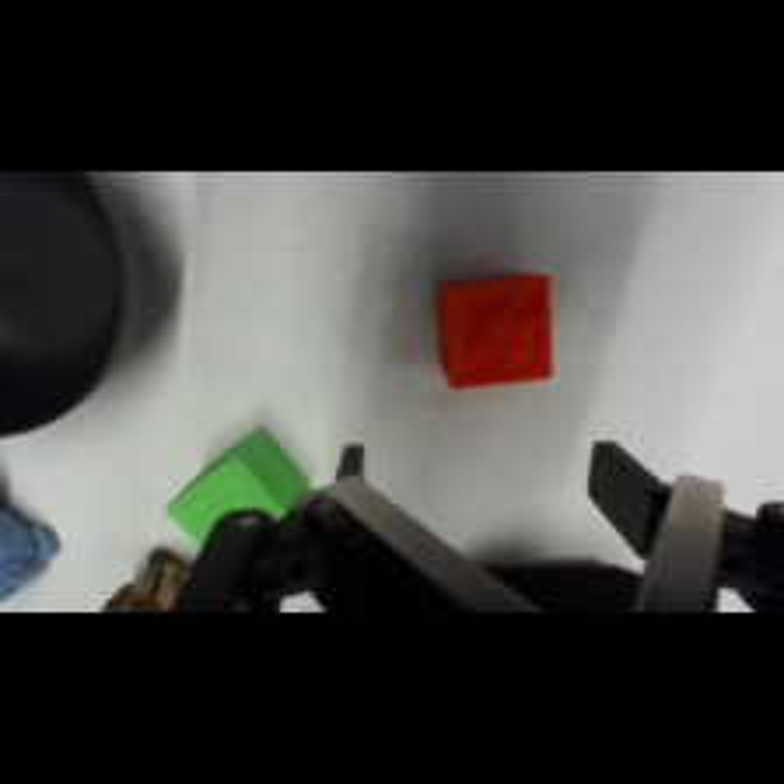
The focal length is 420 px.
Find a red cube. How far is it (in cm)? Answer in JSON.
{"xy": [498, 330], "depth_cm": 22.2}
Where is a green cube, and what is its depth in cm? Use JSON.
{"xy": [257, 474], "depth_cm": 24.6}
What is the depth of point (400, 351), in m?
0.273
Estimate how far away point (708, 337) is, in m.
0.271
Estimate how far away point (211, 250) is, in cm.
25.8
